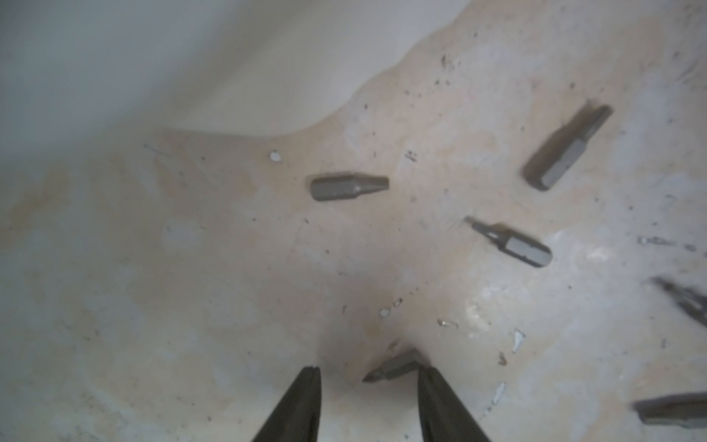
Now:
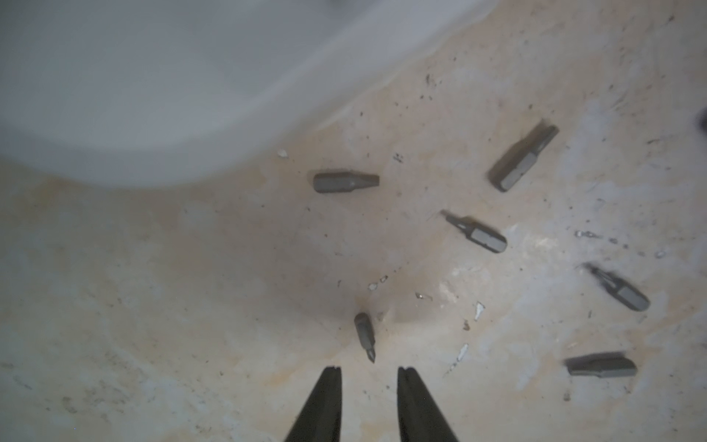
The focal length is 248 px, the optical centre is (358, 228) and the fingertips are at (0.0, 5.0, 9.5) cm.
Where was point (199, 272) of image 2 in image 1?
[183, 298]
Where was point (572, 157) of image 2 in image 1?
[629, 145]
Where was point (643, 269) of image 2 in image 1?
out of view
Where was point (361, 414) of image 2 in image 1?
out of view
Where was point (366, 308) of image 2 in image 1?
[378, 339]
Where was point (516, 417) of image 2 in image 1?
out of view
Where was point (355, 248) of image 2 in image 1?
[363, 266]
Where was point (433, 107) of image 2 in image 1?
[451, 94]
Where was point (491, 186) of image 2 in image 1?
[527, 185]
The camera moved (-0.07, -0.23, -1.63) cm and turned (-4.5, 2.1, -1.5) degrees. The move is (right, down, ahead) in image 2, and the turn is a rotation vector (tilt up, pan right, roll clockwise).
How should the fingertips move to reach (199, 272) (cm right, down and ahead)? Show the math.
Match in image 1: (183, 298)
Lens distortion: small
Without the rotation = (183, 298) rotated by (4.5, -2.1, 1.5) degrees = (171, 274)
Disparity in x = 171 - 199 = -28 px
Pixels from centre = 171 - 358 = -187 px
Depth = (focal length · move right - pixels from centre · move ahead) / disparity = (248 · (-0.07) - (-187) · (-1.63)) / (-28) = (-17.36 - 304.81) / (-28) = -322.17 / (-28) = 11.5 cm
Right of the camera = (x - centre x) · depth / focal length = (199 - 358) · 11.5 / 248 = -7.4 cm
Down from the camera = (y - centre y) · depth / focal length = (272 - 228) · 11.5 / 248 = 2.0 cm
From the fingertips = (right, down, depth) - fingertips = (-7.4, 2.0, 11.5) - (0.0, 5.0, 9.5) = (-7.4, -3.0, 2.0) cm
If I closed now, would that point be between the fingertips? no
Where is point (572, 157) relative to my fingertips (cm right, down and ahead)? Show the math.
Match in image 1: (629, 145)
Lens distortion: small
Without the rotation = (629, 145) rotated by (4.5, -2.1, 1.5) degrees = (619, 133)
Disparity in x = 619 - 572 = 47 px
Pixels from centre = 619 - 358 = 261 px
Depth = (focal length · move right - pixels from centre · move ahead) / disparity = (248 · (-0.07) - 261 · (-1.63)) / 47 = (-17.36 - (-425.43)) / 47 = 408.07 / 47 = 8.7 cm
Right of the camera ≈ 7.5 cm
Down from the camera ≈ -2.3 cm
From the fingertips = (right, down, depth) - fingertips = (7.5, -2.3, 8.7) - (0.0, 5.0, 9.5) = (7.5, -7.3, -0.8) cm
If I closed now, would that point be between the fingertips? no
